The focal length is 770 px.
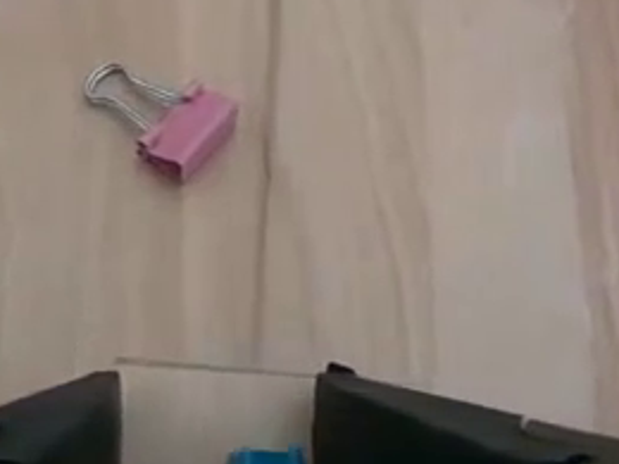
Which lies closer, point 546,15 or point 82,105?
point 82,105

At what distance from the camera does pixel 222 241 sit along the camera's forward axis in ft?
0.414

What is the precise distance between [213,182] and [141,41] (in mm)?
30

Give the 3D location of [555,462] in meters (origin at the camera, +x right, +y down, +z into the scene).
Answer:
(0.019, 0.019, 0.066)

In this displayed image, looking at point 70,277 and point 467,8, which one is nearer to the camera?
point 70,277

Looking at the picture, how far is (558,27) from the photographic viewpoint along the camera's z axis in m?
0.154

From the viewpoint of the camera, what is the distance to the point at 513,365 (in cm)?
12.8

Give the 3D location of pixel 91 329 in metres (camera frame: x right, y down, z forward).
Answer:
(-0.034, 0.015, 0.116)

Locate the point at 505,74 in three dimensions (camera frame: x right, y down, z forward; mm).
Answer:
(33, -28, 148)

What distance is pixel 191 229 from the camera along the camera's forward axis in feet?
0.413

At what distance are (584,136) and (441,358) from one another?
1.91 inches

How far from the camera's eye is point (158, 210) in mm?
126

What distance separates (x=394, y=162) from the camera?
0.451 feet

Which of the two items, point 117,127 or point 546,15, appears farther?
point 546,15

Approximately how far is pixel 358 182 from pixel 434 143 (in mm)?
15

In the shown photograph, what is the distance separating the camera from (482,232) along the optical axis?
0.136 m

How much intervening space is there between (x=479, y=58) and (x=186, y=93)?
0.053 metres

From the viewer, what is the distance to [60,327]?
11.6 centimetres

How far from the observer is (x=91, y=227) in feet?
0.402

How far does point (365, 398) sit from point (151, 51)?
76 millimetres

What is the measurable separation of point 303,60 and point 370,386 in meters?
0.067
